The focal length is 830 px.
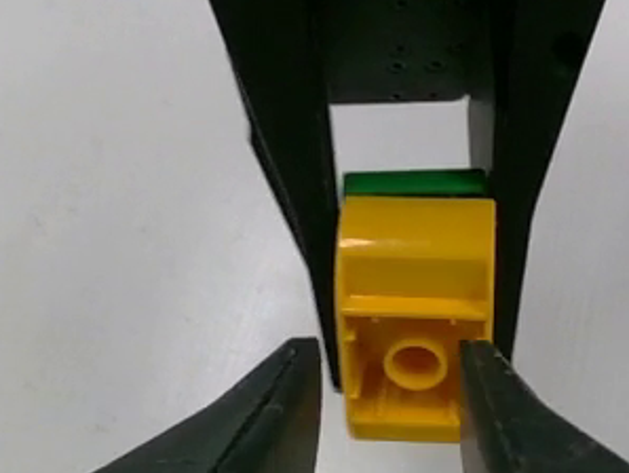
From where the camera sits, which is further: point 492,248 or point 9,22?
point 9,22

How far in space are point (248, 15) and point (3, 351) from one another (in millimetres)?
338

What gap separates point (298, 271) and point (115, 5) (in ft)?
0.752

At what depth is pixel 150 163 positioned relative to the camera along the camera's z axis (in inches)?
19.41

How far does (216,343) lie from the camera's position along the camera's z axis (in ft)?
1.431

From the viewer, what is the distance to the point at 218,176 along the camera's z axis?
48.6cm

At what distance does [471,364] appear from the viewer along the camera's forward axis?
5.06 inches

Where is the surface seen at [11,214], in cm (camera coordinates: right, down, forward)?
(-16.7, -1.2, 48.3)

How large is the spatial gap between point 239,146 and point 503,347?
321 millimetres

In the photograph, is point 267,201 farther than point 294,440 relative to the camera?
Yes

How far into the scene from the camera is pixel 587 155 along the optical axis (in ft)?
1.558

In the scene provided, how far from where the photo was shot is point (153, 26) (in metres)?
0.544

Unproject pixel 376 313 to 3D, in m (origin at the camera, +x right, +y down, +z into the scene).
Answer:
(0.013, 0.015, 0.166)

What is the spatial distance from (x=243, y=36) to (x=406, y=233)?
0.160 ft

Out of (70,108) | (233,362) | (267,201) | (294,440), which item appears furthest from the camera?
(70,108)

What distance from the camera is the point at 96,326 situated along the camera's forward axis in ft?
1.462

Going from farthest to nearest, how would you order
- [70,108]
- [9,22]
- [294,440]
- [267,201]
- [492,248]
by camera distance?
[9,22] > [70,108] > [267,201] > [492,248] > [294,440]

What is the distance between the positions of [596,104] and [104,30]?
311mm

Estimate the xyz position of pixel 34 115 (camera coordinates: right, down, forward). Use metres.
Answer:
(-0.165, -0.072, 0.516)

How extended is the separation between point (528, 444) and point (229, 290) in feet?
1.199

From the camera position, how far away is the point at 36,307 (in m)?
0.454

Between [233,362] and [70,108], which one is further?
[70,108]

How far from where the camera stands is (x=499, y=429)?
0.096 meters
